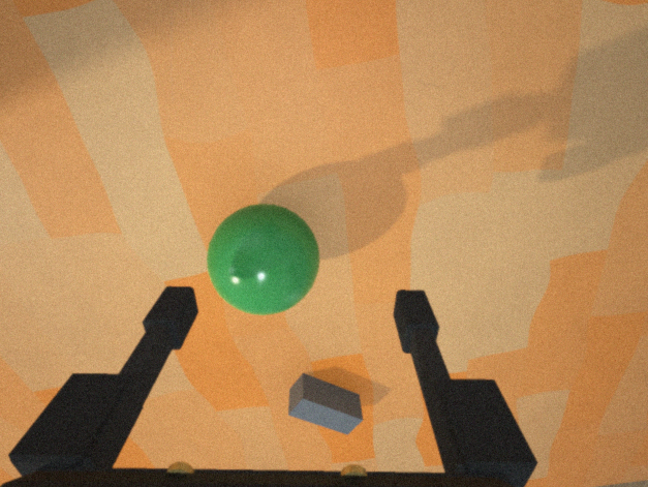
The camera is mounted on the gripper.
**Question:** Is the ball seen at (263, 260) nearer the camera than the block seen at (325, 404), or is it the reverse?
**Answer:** The ball

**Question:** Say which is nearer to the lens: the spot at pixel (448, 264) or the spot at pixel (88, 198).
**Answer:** The spot at pixel (88, 198)

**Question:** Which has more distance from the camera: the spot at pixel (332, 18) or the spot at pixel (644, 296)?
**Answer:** The spot at pixel (644, 296)

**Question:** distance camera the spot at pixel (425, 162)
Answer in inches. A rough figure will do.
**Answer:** 7 inches

